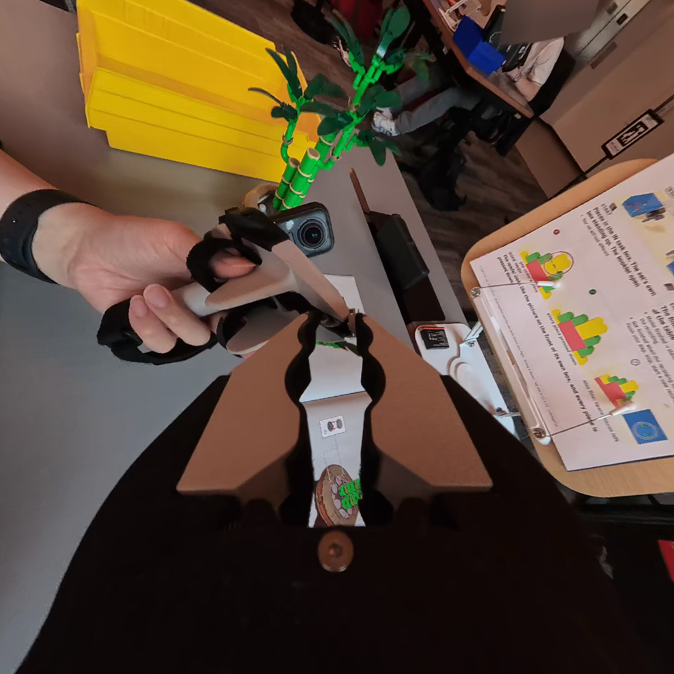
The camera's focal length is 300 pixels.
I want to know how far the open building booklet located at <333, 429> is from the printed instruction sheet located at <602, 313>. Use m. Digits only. 0.337
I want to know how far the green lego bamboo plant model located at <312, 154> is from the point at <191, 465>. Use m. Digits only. 0.353
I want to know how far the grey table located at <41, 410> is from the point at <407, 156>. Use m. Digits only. 2.802
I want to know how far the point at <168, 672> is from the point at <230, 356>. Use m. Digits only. 0.332
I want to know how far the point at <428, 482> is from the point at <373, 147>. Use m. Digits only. 0.323
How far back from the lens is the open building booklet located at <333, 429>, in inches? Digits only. 14.6
